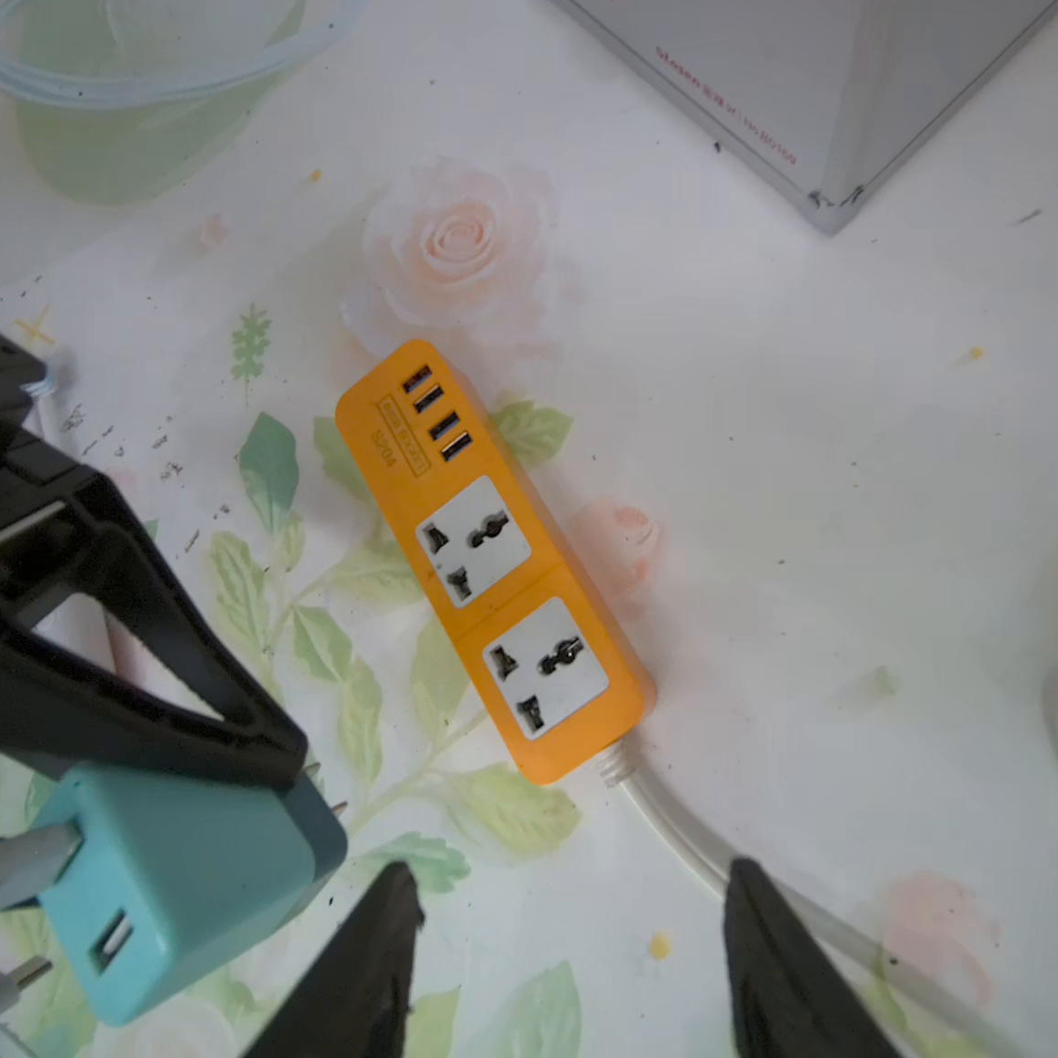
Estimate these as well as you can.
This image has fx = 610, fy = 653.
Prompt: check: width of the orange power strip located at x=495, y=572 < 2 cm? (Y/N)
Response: N.

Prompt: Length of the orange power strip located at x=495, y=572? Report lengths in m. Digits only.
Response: 0.158

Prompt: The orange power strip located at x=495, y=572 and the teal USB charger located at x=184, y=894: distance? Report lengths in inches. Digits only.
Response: 5.0

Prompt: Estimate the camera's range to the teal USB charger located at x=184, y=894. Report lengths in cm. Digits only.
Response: 10.7

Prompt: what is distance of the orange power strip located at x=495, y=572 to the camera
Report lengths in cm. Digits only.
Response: 21.6

